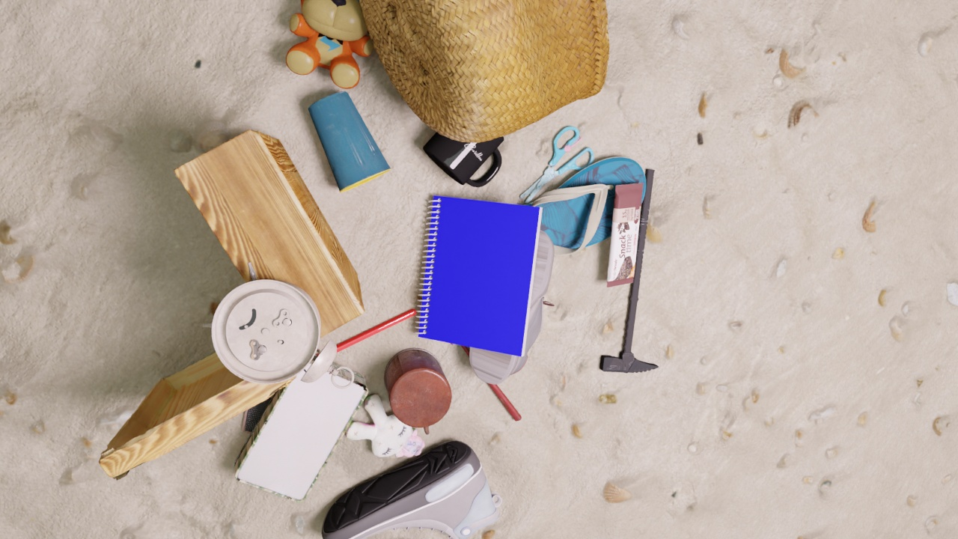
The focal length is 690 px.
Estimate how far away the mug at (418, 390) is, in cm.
100.1
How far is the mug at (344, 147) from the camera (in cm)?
94.3
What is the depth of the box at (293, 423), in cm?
99.5
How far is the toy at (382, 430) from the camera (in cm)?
103.6
